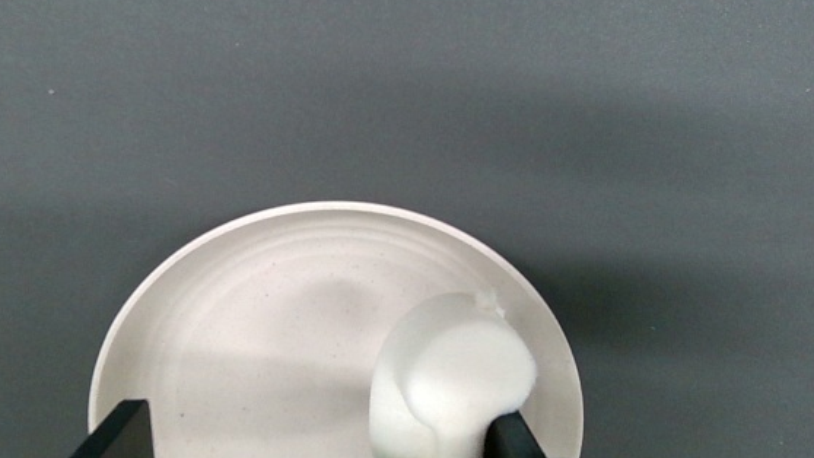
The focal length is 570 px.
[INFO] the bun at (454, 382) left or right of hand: right
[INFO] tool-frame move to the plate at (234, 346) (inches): 1.6 to the left; 0.1 up; 3.0 forward
